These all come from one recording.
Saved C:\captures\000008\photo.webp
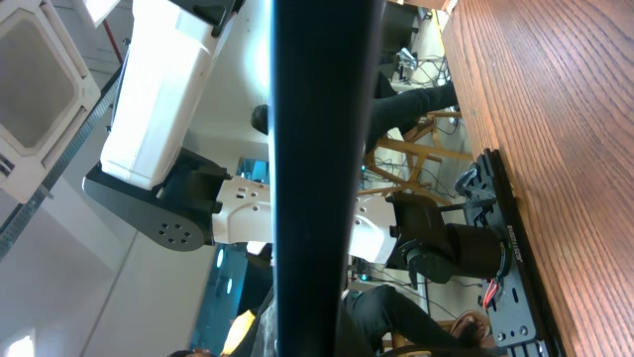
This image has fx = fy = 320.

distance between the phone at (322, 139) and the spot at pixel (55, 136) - 259.9 cm.
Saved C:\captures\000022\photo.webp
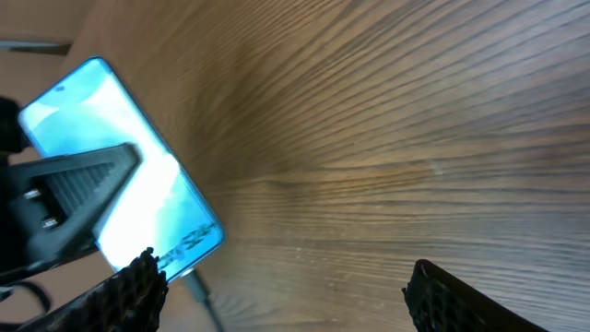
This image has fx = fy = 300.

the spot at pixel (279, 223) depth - 33.3 cm.
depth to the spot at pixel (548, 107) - 16.6 cm.
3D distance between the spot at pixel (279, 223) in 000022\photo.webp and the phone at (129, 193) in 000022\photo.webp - 17.0 cm.
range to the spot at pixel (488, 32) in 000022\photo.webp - 17.7 cm.
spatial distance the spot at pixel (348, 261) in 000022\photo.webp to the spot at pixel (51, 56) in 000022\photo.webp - 95.7 cm.
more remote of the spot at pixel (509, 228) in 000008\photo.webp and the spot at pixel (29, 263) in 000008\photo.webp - The spot at pixel (29, 263) in 000008\photo.webp.
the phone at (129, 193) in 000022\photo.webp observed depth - 20.1 cm.
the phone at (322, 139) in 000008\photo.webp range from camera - 4.2 cm.
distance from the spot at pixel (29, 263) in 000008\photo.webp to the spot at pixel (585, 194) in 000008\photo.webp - 343.6 cm.
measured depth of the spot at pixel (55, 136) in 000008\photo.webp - 203.4 cm.
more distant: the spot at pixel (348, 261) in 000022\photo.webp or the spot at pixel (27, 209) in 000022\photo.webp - The spot at pixel (348, 261) in 000022\photo.webp.
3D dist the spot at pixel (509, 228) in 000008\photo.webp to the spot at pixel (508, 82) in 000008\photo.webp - 21.2 cm.
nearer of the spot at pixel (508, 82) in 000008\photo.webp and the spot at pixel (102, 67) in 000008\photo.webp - The spot at pixel (508, 82) in 000008\photo.webp.
